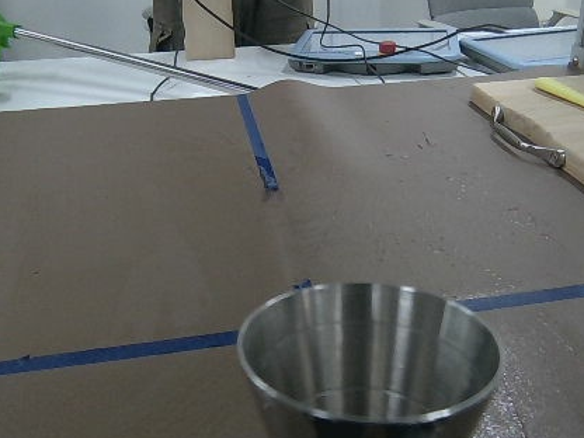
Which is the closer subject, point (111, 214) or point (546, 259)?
point (546, 259)

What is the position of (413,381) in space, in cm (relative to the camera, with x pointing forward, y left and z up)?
(20.3, -3.8, -5.1)

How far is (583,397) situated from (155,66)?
860 millimetres

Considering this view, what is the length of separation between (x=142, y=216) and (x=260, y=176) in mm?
95

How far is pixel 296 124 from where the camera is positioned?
1.912ft

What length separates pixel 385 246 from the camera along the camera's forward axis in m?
0.386

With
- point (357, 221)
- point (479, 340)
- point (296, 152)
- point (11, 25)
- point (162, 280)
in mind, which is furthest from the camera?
point (11, 25)

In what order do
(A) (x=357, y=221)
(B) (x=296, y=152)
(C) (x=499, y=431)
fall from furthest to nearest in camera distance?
(B) (x=296, y=152), (A) (x=357, y=221), (C) (x=499, y=431)

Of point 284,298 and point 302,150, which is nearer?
point 284,298

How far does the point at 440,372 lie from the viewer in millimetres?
198

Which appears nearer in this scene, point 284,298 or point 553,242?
point 284,298

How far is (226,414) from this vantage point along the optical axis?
0.885 feet

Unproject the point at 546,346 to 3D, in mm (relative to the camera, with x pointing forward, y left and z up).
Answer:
(299, -118, -59)

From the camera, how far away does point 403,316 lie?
207 mm

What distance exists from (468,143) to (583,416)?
301 mm

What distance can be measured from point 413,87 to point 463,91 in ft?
0.169

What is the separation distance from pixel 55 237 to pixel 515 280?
27.5cm

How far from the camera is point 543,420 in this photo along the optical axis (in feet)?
0.846

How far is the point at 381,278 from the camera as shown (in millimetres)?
355

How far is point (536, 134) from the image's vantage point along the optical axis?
509 millimetres

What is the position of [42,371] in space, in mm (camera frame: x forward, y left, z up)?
(299, 112, -69)

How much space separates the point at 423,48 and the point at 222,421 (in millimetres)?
984

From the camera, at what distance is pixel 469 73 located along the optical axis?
1103 millimetres
